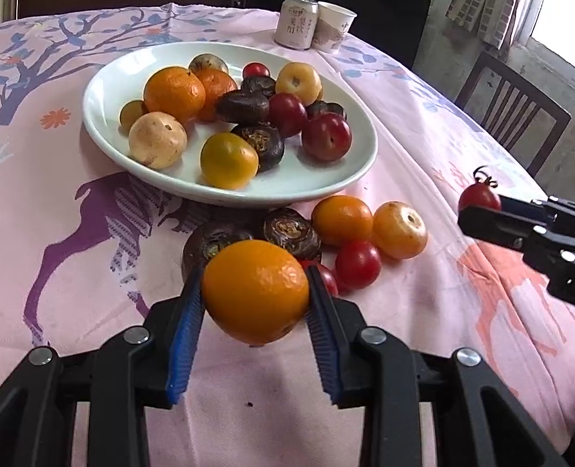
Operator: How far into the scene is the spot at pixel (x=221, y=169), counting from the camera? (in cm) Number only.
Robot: 19.4
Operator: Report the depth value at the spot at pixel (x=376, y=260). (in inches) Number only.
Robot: 7.5
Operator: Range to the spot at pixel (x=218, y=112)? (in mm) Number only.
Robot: 219
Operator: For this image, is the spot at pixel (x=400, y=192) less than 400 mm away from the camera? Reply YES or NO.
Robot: YES
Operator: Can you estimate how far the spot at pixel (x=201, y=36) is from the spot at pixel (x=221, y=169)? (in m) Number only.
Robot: 0.372
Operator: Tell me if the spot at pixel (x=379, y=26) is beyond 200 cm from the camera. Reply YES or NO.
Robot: NO
